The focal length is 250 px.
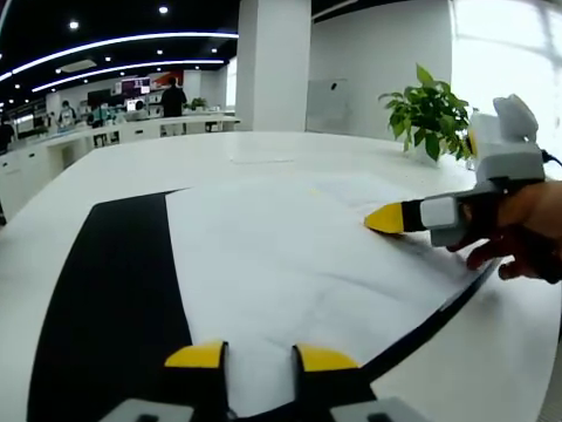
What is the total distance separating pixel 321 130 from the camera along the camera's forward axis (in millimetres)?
3523

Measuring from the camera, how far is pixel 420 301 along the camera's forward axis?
0.15m

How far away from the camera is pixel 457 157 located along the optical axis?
0.79 meters

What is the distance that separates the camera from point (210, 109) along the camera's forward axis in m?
5.02

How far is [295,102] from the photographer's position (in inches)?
113.26

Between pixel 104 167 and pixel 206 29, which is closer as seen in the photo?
pixel 104 167

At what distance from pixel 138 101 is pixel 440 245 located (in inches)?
183.96

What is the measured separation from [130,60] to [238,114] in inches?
173.97

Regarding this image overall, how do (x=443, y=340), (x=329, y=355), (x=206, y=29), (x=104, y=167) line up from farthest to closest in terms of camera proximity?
(x=206, y=29) → (x=104, y=167) → (x=443, y=340) → (x=329, y=355)

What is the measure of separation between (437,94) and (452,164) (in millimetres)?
429

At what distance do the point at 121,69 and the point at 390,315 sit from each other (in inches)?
286.25

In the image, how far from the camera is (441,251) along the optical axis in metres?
0.21

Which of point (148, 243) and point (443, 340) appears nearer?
point (443, 340)

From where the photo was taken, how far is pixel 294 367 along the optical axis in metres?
0.10

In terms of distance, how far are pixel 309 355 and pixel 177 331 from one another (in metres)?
0.08

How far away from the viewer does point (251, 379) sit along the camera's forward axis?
0.10 metres

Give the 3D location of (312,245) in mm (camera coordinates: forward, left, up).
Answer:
(209, -27, -29)

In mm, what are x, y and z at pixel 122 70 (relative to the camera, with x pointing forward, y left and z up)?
(4715, 4000, 3822)

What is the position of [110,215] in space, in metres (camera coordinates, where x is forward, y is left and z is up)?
(0.250, 0.207, -0.001)

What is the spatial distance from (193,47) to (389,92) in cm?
514.2

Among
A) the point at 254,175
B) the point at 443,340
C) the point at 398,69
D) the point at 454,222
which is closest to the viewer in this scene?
the point at 443,340

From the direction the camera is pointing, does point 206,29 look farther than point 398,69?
Yes

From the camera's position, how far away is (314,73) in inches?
136.56
